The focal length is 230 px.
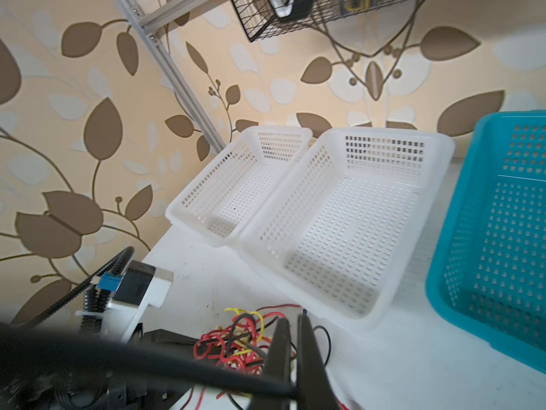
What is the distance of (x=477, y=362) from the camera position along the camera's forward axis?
0.860 feet

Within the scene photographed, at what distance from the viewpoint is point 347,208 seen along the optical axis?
48.6 cm

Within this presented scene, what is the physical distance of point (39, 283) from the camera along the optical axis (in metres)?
0.59

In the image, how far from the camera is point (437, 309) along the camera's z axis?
0.23 metres

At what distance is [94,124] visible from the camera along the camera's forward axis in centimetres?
62.8

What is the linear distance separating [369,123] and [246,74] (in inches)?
13.50

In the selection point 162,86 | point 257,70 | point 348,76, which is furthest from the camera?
point 162,86

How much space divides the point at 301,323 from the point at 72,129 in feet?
2.44

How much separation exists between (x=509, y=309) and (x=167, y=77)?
0.94 m

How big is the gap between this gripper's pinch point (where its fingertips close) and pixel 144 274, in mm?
198

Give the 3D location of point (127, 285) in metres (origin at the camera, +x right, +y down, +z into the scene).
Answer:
(-0.139, 0.072, 0.237)

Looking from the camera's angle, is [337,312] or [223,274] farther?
[223,274]

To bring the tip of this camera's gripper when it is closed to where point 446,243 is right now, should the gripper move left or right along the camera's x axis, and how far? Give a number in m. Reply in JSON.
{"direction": "right", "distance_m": 0.204}

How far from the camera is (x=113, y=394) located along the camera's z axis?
0.21m

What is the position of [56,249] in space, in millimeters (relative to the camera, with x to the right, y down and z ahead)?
(-518, 99, 606)

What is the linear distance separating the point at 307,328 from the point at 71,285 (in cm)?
77.6

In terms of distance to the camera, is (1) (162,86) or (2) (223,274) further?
(1) (162,86)

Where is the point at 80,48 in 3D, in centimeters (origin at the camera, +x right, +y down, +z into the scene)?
(-46.0, -35.4, 58.8)

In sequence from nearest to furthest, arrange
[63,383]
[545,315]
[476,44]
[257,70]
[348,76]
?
1. [63,383]
2. [545,315]
3. [476,44]
4. [348,76]
5. [257,70]

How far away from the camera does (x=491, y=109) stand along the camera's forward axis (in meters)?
0.38

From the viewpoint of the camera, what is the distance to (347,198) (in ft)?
1.65

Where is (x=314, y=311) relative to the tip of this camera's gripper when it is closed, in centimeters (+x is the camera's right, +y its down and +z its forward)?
(4.6, 7.7, 19.1)

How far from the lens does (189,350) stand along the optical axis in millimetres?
271

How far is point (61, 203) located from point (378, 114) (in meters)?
0.78

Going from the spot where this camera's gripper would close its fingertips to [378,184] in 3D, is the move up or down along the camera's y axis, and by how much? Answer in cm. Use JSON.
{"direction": "up", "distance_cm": 9.1}

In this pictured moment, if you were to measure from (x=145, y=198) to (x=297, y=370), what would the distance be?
31.06 inches

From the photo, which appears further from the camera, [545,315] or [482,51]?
[482,51]
